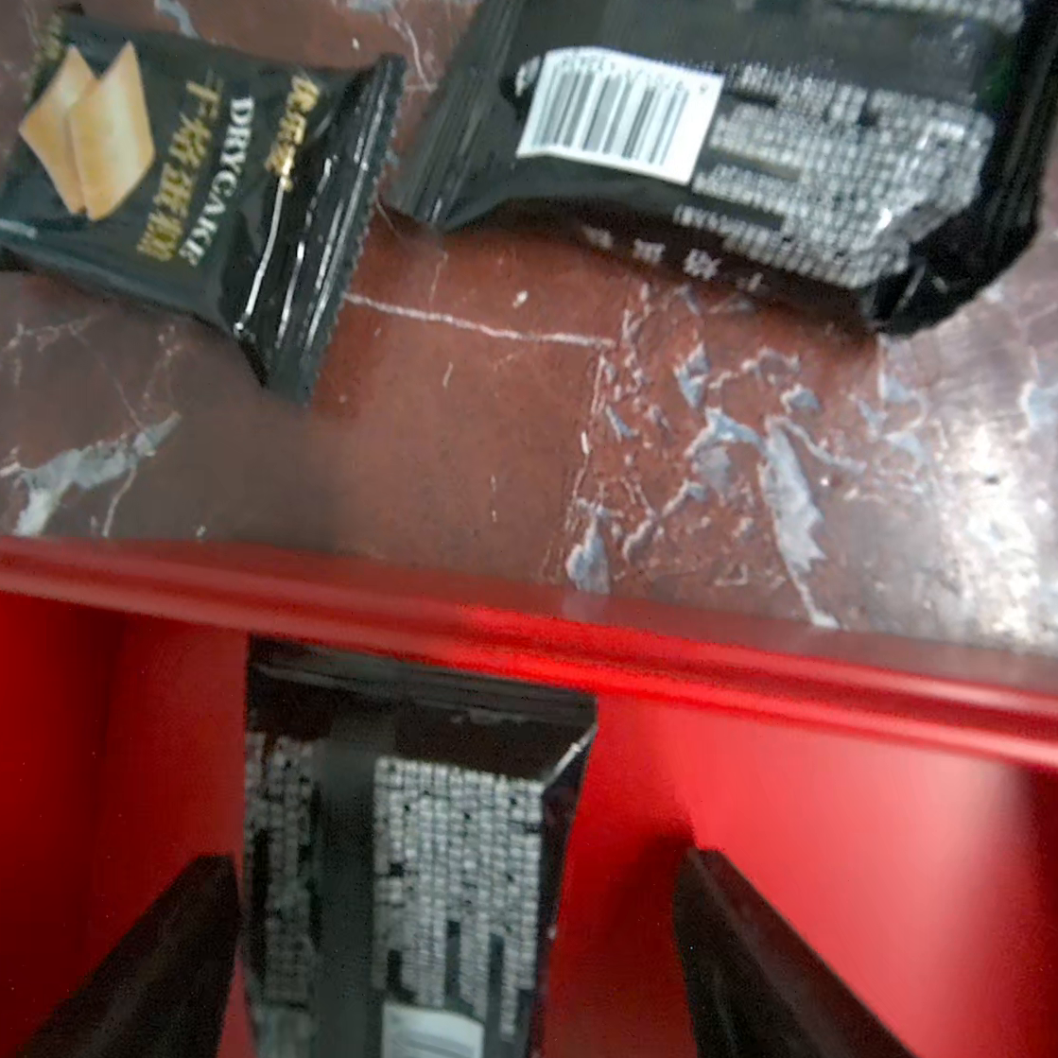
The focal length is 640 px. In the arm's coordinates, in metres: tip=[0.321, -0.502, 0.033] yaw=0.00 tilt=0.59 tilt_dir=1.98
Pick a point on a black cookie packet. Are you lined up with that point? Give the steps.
Black cookie packet: at (231, 240)
Going straight down, the gripper lands at: (453, 878)
Offset right in the image ≈ -0.038 m
Offset up in the image ≈ 0.095 m
Image right, in the arm's axes = (cos(yaw), sin(yaw)) = (cos(0.00), sin(0.00)) = (1.000, 0.000)
Image up, in the arm's axes = (-sin(yaw), cos(yaw)) = (0.000, 1.000)
Move = offset right × image right + offset up × image up = -0.038 × (1.000, 0.000) + 0.095 × (0.000, 1.000) = (-0.038, 0.095) m
New position = tip + move = (0.321, -0.502) + (-0.038, 0.095) = (0.283, -0.407) m
Length of the move = √((-0.038)² + 0.095²) = 0.102 m
Lined up (within 0.02 m)? 0.102 ≥ 0.02, so no
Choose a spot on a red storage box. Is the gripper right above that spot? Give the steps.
Red storage box: at (1056, 850)
Going straight down, the gripper lands at: (453, 878)
Offset right in the image ≈ 0.083 m
Offset up in the image ≈ 0.006 m
Image right, in the arm's axes = (cos(yaw), sin(yaw)) = (cos(0.00), sin(0.00)) = (1.000, 0.000)
Image up, in the arm's axes = (-sin(yaw), cos(yaw)) = (0.000, 1.000)
Move = offset right × image right + offset up × image up = 0.083 × (1.000, 0.000) + 0.006 × (0.000, 1.000) = (0.083, 0.006) m
New position = tip + move = (0.321, -0.502) + (0.083, 0.006) = (0.404, -0.496) m
Length of the move = √(0.083² + 0.006²) = 0.083 m
Lined up (within 0.02 m)? 0.083 ≥ 0.02, so no
